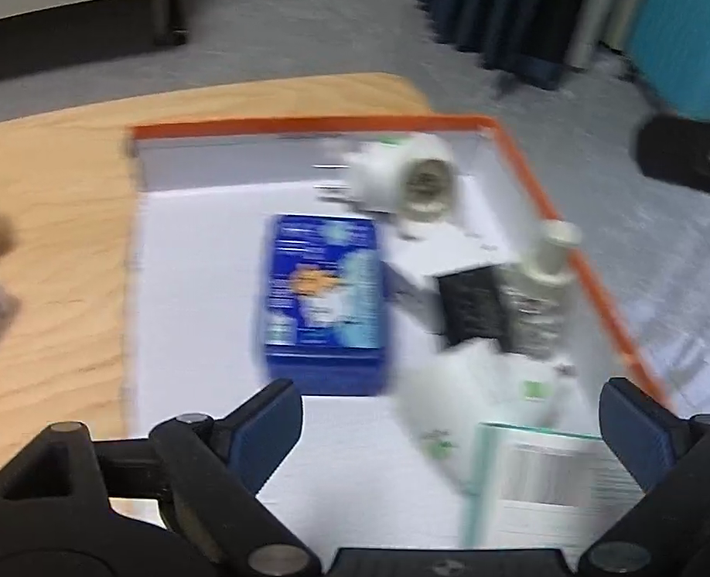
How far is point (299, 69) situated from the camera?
1226 mm

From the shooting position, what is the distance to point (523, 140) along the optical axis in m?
1.141

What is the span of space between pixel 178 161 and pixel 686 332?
0.835 m

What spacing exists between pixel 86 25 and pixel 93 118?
114.6 cm

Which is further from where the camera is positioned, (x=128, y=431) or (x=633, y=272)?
(x=633, y=272)

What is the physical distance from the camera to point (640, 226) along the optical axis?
3.293ft

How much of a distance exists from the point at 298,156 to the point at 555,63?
1.118m

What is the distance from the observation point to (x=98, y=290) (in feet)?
0.974

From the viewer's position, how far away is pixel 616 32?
1.485 m

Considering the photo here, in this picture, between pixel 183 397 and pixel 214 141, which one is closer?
pixel 183 397

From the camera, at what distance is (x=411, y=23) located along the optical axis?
4.766 ft

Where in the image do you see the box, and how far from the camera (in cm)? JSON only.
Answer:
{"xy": [210, 269], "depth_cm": 31.2}

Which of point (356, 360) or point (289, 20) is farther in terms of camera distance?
point (289, 20)

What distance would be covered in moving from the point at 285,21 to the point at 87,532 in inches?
59.23

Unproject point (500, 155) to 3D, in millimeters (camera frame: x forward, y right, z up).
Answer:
(350, 91, 84)

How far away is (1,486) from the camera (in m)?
0.075

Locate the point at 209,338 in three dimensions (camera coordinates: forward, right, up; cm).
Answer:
(28.4, -7.3, -2.5)

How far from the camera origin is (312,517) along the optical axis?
231mm
